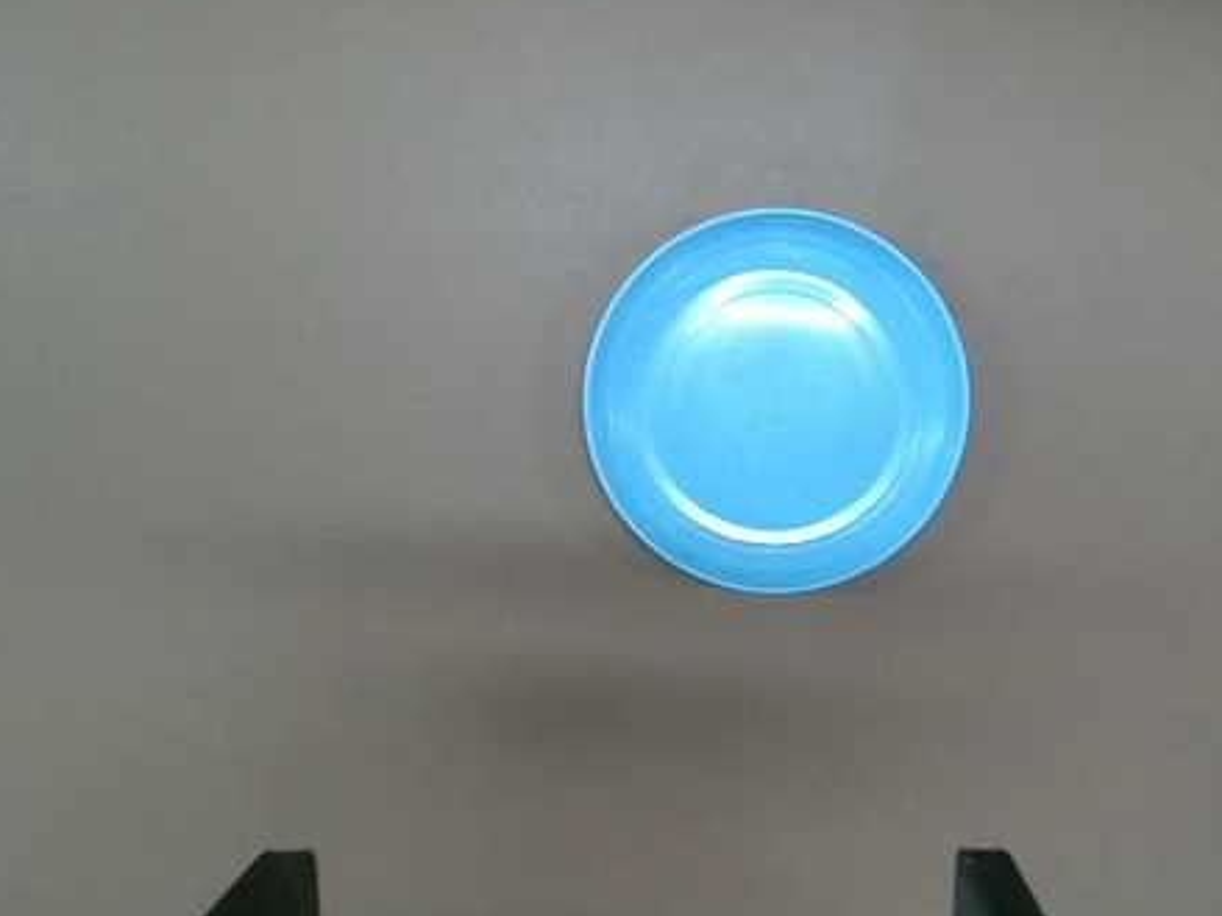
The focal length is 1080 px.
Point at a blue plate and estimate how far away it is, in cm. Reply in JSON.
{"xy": [778, 399], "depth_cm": 57.3}
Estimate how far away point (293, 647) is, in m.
0.587
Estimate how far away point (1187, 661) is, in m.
0.601
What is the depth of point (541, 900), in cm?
60.7
